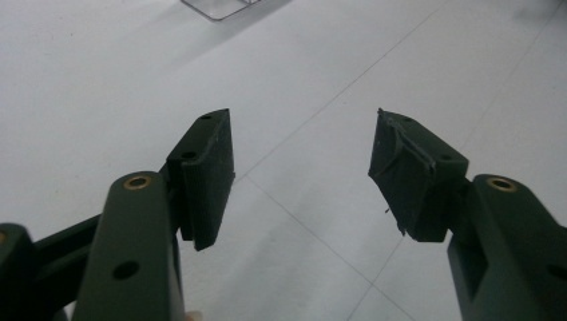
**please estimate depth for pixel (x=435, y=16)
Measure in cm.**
About 29.6cm from the camera.

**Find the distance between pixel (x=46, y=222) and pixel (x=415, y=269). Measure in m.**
roughly 0.201m

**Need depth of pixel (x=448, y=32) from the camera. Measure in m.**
Its depth is about 0.281m.

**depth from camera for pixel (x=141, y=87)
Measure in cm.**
About 21.6cm from the camera.

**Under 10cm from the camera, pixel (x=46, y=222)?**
no

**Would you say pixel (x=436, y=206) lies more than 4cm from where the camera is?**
yes

